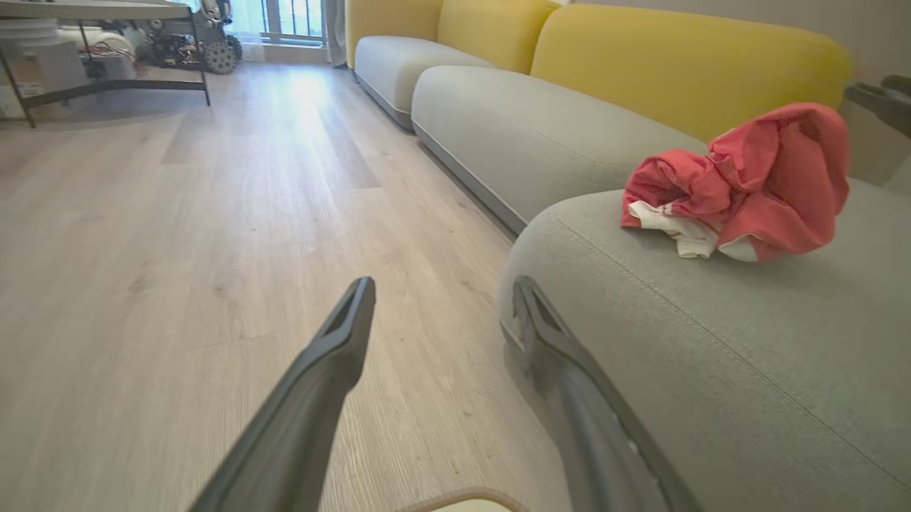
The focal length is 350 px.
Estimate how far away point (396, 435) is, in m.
0.55
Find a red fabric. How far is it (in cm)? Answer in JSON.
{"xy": [766, 185], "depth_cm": 37.5}
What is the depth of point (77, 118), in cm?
148.5
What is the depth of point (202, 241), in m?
0.90
